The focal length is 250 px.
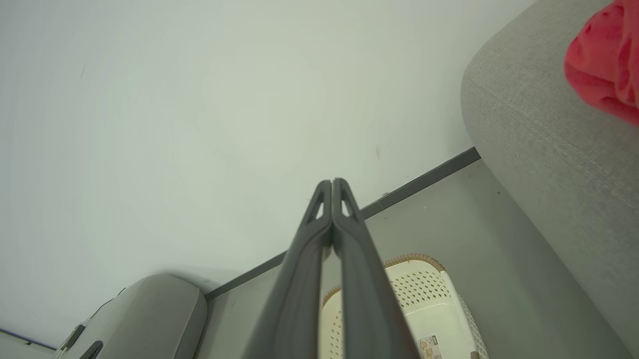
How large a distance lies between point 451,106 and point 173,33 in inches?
23.26

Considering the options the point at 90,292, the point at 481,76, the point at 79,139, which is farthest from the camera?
the point at 90,292

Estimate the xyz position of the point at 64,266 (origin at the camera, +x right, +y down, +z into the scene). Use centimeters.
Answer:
(-122.5, 43.0, 112.3)

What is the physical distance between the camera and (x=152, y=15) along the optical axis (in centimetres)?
45.2

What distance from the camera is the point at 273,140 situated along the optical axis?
24.63 inches

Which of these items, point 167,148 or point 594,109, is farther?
point 167,148

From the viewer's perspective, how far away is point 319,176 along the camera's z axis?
687 millimetres

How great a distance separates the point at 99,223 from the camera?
884 mm

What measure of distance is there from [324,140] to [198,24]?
0.349 metres

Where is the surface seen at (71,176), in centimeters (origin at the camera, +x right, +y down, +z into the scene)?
(-77.0, 0.0, 73.5)

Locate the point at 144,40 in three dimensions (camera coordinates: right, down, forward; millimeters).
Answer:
(-352, -272, 481)

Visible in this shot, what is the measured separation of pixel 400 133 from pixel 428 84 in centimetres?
12.4

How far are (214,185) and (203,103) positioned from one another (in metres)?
0.256

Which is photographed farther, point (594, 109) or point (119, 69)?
point (119, 69)

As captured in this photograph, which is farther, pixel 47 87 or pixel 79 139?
pixel 79 139

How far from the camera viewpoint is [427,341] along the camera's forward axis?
1.494 feet

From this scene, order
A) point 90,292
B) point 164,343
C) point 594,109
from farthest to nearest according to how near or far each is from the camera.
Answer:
point 90,292 → point 164,343 → point 594,109

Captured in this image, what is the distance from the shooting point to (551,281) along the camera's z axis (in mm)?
391

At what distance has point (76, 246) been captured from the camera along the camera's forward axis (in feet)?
3.273

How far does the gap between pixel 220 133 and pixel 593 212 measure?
0.649 m

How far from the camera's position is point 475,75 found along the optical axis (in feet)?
1.085

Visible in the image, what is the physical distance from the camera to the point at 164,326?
883 mm

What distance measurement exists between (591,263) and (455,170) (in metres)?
0.488
